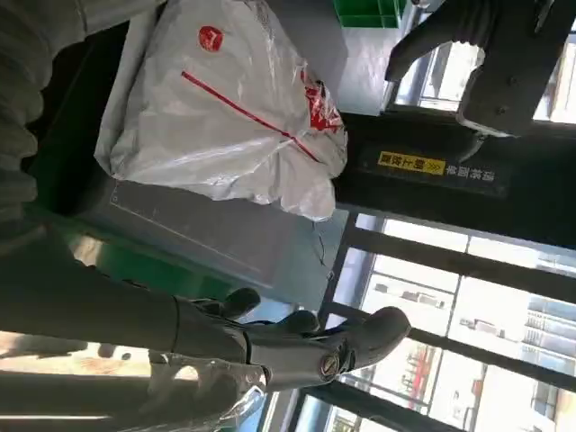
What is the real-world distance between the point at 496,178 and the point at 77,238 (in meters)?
0.48

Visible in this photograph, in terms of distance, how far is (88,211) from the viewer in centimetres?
29.9

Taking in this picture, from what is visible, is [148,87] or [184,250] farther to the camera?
[184,250]

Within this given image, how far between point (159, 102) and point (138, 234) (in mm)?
120

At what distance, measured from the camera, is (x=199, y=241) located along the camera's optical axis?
41.8cm

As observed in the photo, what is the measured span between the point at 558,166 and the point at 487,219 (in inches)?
4.32

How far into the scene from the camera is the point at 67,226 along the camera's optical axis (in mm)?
312

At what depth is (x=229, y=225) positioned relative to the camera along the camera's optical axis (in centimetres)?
46.5

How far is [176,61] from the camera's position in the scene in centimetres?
28.7

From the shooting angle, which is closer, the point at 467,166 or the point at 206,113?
the point at 206,113

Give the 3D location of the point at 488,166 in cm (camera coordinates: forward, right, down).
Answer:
(50.8, 26.8, -6.7)

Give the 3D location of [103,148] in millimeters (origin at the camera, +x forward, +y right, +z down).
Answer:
(280, -130, -48)

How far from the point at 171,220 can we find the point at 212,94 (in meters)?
0.13

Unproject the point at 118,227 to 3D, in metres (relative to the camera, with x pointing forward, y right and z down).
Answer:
(0.324, -0.139, 0.009)

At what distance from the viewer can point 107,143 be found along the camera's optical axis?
0.922ft

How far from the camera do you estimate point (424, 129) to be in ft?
1.82

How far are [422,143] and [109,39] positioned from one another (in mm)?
411

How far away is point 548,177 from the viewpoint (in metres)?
0.48

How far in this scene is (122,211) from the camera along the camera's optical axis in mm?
320

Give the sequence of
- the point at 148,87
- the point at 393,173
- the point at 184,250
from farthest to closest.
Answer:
the point at 393,173 → the point at 184,250 → the point at 148,87

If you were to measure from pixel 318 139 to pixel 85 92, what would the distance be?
256 mm

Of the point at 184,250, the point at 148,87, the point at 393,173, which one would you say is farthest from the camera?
the point at 393,173
